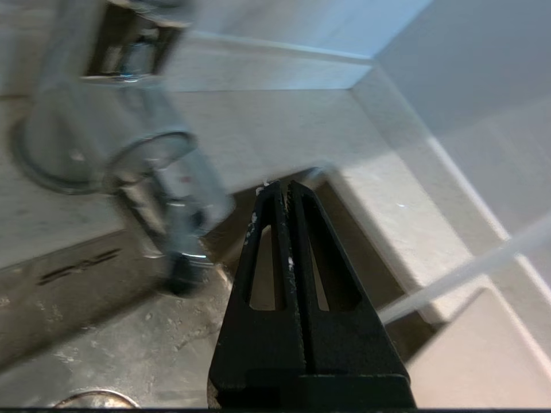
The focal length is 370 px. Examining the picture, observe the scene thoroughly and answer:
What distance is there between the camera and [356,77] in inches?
20.22

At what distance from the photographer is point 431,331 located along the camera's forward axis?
351 mm

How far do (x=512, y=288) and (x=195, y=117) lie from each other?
0.42 meters

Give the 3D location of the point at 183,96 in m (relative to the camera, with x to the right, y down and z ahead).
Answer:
(-0.083, -0.099, 0.333)

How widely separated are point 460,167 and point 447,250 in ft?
0.35

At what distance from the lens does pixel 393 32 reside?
1.564 feet

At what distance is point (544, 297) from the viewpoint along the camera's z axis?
1.463 ft

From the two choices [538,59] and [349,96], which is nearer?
[538,59]

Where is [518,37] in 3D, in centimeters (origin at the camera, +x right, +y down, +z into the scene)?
(25.8, -18.0, 41.4)

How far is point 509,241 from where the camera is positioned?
1.513ft

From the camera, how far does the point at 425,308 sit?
360mm

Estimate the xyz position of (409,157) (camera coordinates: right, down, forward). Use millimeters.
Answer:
(174, -64, 501)

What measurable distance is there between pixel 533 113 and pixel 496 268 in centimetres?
18.3

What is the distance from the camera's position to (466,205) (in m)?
0.48

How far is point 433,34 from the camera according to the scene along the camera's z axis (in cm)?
45.5

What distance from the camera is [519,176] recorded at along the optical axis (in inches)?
17.39

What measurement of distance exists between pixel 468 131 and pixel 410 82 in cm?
9.2

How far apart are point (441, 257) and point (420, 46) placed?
0.25 meters

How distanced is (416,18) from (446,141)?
15.4 centimetres
